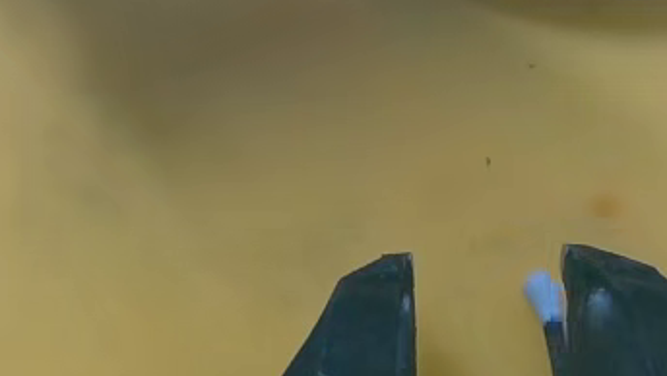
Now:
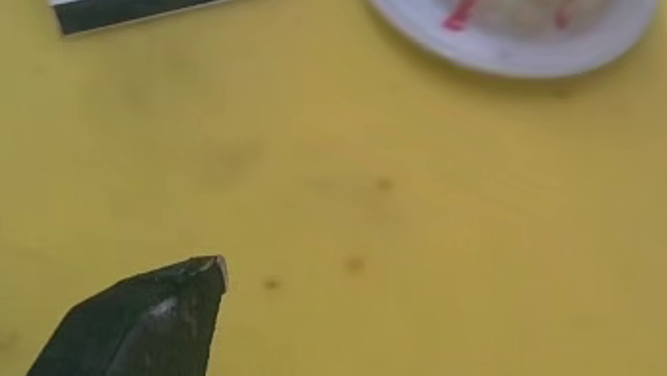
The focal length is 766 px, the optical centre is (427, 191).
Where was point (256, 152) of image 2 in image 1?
[358, 218]
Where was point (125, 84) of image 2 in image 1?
[82, 178]
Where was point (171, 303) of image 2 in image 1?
on the gripper
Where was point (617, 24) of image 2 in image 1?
out of view
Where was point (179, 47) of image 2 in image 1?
[161, 99]
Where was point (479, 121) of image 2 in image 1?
out of view
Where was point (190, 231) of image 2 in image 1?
out of view
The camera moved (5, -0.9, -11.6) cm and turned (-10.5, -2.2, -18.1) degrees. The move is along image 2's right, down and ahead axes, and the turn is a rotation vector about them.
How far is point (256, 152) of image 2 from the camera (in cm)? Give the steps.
Match in image 1: (358, 218)
Lens distortion: small
With the camera's turn undone = (358, 218) rotated by (10.5, 2.2, 18.1) degrees = (404, 61)
Parallax in x = 404 - 256 = 148 px
Pixels from centre = 404 - 427 = -23 px
Depth = (focal length · move right - pixels from centre · move ahead) / parallax = (766 · 5 - (-23) · (-11.6)) / 148 = (3830 - 266.8) / 148 = 3563.2 / 148 = 24.1 cm
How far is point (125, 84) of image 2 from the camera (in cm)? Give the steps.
Match in image 1: (82, 178)
Lens distortion: small
With the camera's turn undone = (82, 178) rotated by (10.5, 2.2, 18.1) degrees = (149, -66)
Parallax in y = -66 - 84 = -150 px
Pixels from centre = -66 - 191 = -257 px
Depth = (focal length · move down - pixels from centre · move ahead) / parallax = (766 · (-0.9) - (-257) · (-11.6)) / (-150) = (-689.4 - 2981.2) / (-150) = -3670.6 / (-150) = 24.5 cm
